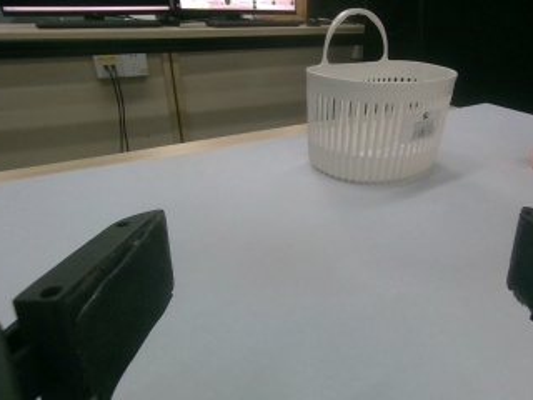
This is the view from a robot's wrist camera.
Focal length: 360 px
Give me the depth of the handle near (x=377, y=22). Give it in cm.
39.5 cm.
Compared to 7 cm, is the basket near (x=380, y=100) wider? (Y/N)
Y.
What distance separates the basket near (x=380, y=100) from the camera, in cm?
31.6 cm.
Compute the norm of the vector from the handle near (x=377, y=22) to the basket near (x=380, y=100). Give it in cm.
13.5 cm.
